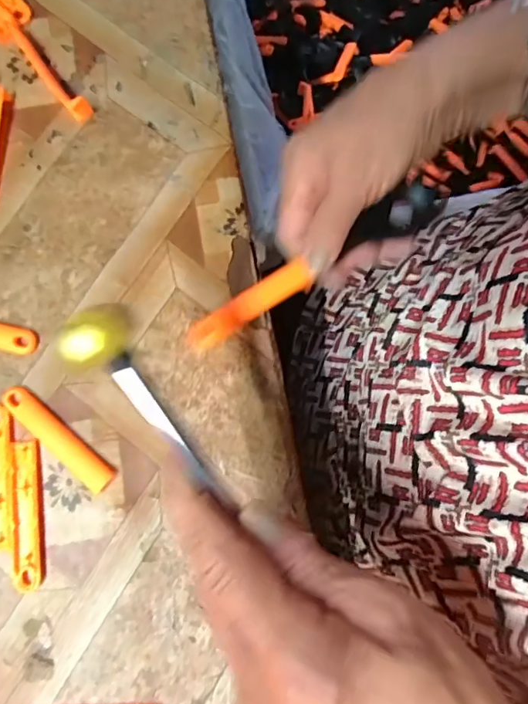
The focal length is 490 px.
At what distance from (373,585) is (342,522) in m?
0.165

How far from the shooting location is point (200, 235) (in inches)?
11.46

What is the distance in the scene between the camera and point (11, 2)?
30.2 centimetres

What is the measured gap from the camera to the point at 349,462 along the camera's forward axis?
0.328 m

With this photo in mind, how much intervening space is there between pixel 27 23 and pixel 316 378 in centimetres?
30.7

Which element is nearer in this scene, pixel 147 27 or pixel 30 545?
pixel 30 545

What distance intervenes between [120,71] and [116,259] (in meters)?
0.125

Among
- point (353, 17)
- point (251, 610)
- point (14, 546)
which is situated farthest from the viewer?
point (353, 17)

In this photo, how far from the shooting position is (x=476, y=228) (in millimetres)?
312

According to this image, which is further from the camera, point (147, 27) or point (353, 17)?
point (353, 17)

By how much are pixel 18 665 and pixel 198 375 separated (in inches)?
6.88

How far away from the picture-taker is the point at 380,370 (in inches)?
11.94

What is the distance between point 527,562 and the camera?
0.668 ft

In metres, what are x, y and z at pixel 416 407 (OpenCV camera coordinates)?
(0.077, 0.028, 0.256)

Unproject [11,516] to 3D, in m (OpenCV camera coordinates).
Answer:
(-0.135, 0.088, 0.258)

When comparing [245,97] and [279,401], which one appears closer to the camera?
[279,401]

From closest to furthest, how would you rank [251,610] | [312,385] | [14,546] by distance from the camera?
[251,610], [14,546], [312,385]

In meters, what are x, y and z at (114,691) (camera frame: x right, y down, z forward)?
(-0.076, 0.172, 0.249)

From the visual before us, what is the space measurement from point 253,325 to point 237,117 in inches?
13.51

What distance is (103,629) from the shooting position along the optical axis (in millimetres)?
253

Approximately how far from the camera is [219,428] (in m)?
0.273

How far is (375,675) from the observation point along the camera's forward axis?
0.503ft

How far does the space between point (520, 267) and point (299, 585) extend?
15.5 centimetres
